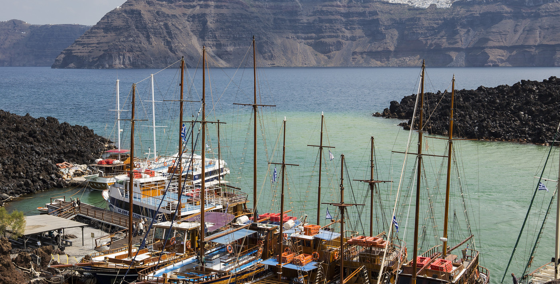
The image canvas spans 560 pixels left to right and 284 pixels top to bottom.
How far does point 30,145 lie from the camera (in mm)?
60279

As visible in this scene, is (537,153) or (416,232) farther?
(537,153)

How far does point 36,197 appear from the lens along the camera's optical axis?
49276 millimetres

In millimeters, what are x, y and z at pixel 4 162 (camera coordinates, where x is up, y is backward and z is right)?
(-2051, -53720, -27103)

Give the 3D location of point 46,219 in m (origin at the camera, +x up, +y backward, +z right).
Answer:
(-5.01, -35.20, -15.04)

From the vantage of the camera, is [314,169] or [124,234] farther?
[314,169]

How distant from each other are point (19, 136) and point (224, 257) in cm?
4213

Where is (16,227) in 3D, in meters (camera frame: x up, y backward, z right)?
(-5.04, -32.13, -15.52)

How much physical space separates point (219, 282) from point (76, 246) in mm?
11944

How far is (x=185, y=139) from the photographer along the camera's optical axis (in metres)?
37.2

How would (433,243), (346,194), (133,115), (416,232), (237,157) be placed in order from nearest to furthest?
(416,232)
(133,115)
(433,243)
(346,194)
(237,157)

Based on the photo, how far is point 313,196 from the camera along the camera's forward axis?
4745cm

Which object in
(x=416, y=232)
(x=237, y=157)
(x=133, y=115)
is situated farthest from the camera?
(x=237, y=157)

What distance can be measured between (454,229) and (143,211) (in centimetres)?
2207

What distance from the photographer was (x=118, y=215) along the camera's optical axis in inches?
1569

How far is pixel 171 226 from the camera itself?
98.1 feet

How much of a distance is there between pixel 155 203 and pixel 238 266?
515 inches

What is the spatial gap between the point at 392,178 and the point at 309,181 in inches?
367

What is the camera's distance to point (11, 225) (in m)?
32.1

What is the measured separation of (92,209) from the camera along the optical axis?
4150 cm

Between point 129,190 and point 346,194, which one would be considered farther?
point 346,194

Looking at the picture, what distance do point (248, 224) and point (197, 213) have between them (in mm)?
4067

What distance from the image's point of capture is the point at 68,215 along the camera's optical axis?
4070cm
